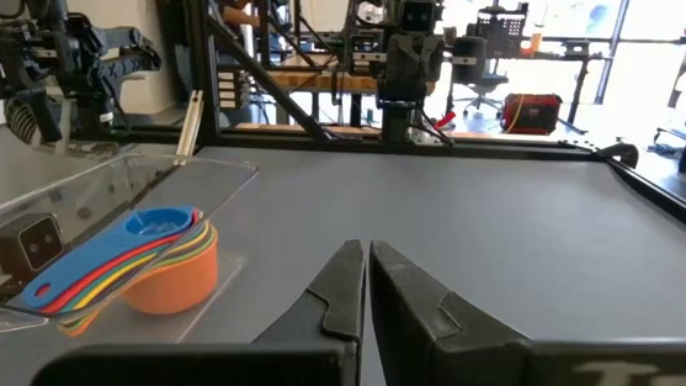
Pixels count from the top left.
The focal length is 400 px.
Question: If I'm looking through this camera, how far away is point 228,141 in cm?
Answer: 75.6 cm

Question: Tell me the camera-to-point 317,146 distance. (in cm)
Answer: 73.7 cm

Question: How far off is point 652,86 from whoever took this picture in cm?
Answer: 318.9 cm

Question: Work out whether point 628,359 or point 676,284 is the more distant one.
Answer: Point 676,284

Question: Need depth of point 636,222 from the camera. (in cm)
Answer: 48.0 cm

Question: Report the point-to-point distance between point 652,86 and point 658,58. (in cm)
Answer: 21.3 cm

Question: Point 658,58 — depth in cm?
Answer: 311.5 cm

